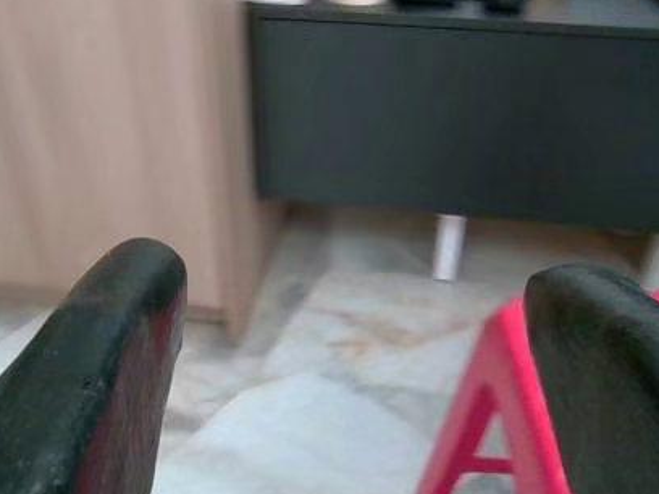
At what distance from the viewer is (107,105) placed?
3.054ft

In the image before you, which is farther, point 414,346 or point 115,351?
point 414,346

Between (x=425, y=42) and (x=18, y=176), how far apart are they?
665 mm

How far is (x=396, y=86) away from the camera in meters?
1.02

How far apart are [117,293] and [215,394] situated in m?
1.04

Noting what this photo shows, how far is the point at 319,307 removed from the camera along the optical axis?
1.26 metres

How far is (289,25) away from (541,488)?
0.75 meters

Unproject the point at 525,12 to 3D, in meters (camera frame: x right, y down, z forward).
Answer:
(0.290, -0.349, 0.980)

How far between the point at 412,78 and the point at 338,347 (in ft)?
1.59

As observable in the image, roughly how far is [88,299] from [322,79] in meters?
0.99

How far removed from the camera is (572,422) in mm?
90

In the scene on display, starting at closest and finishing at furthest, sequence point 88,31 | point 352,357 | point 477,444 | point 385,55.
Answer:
point 477,444 < point 88,31 < point 385,55 < point 352,357

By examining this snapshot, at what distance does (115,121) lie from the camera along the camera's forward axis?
37.11 inches

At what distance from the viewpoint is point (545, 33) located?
94.7cm

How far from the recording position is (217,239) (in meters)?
1.04

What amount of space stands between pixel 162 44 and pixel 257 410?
57.8 centimetres

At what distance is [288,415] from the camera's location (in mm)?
1048

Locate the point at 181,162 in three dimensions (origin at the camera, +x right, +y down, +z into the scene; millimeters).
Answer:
(-220, -125, 966)

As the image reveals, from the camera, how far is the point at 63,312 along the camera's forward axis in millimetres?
76

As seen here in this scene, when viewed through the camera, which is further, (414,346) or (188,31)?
(414,346)

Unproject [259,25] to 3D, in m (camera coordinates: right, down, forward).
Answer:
(-0.108, -0.338, 0.996)

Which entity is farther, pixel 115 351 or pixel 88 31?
pixel 88 31

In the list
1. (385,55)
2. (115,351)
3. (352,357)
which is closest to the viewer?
(115,351)
